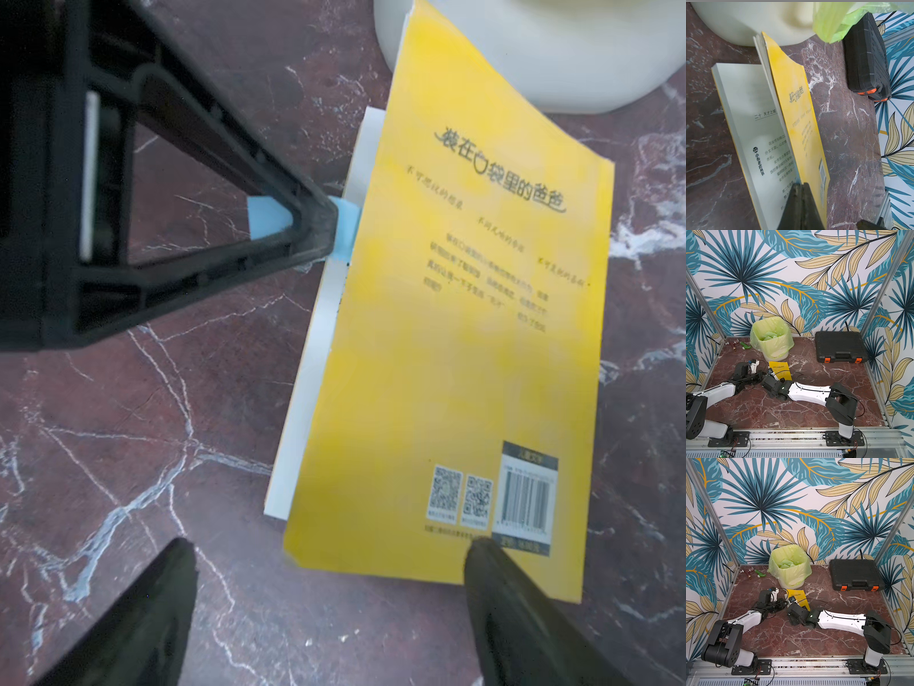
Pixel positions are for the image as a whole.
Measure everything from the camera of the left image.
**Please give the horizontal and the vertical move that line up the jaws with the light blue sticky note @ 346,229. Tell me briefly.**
Jog 0.5 cm right and 5.9 cm up.

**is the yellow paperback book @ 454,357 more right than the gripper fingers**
yep

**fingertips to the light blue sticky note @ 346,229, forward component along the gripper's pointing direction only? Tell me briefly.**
Around 7.4 cm forward.

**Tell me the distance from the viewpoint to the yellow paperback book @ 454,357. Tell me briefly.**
Its depth is about 15.3 cm.

